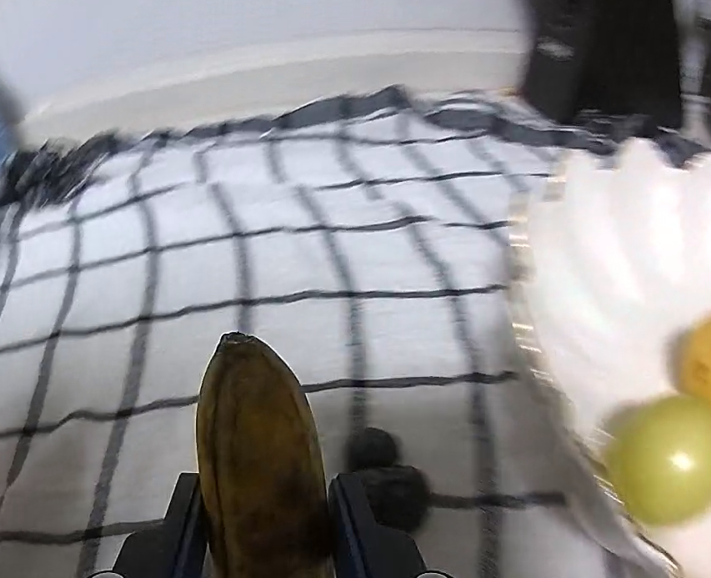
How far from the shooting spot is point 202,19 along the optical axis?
1.360 feet

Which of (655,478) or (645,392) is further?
(645,392)

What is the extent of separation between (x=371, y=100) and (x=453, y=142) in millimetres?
89

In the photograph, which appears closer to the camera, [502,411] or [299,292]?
[502,411]

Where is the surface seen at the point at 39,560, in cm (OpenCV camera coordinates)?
(-12.4, 10.7, 15.6)

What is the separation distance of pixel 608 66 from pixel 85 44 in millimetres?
466

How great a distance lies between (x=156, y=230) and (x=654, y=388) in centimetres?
30.5

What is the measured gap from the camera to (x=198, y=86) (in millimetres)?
437

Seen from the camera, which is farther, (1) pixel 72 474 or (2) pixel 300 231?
(2) pixel 300 231

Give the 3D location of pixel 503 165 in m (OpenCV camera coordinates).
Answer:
(0.113, -0.094, 0.371)

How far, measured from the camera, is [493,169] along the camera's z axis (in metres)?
0.366

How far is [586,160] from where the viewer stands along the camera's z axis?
247 millimetres

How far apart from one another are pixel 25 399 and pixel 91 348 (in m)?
0.046

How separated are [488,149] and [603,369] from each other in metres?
0.222

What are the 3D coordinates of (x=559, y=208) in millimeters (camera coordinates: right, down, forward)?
(98, -40, 231)

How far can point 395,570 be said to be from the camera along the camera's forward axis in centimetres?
8.2

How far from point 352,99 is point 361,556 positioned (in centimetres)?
40.9

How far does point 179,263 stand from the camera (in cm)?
29.3

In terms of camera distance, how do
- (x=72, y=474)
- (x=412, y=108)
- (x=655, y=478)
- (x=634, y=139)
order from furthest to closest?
(x=412, y=108) → (x=634, y=139) → (x=72, y=474) → (x=655, y=478)

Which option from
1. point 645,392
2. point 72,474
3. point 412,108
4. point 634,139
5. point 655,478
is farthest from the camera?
point 412,108

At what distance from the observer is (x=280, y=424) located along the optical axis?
10.4 centimetres

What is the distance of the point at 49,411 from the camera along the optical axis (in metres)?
0.213

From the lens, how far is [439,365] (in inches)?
9.16
